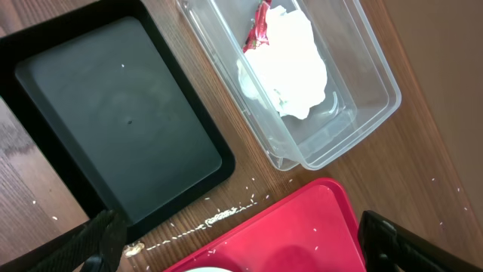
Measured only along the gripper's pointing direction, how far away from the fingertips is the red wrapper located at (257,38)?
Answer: It's 31.7 centimeters.
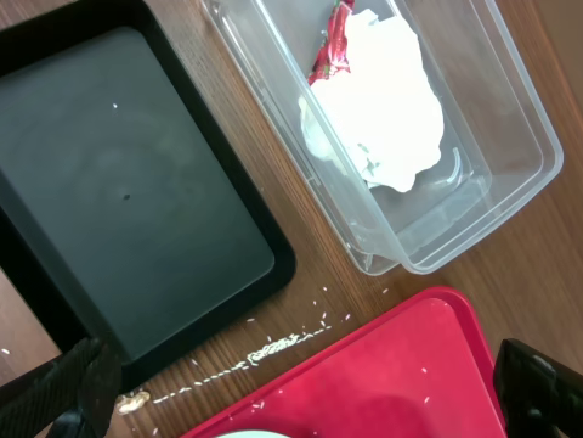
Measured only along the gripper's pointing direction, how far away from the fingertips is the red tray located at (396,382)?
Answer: It's 21.9 centimeters.
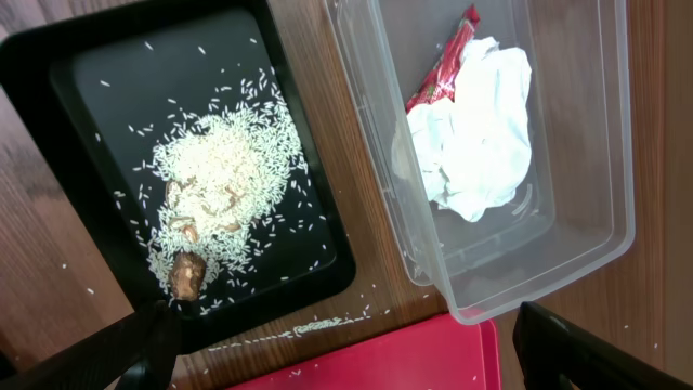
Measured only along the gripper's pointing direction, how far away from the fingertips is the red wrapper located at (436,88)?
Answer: It's 25.4 centimeters.
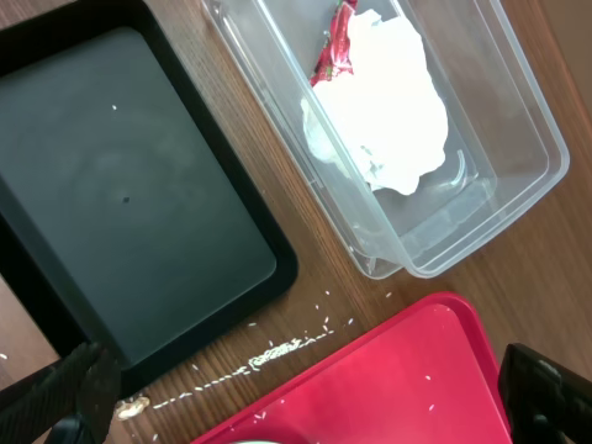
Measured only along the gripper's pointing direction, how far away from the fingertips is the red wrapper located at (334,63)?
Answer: It's 31.7 centimeters.
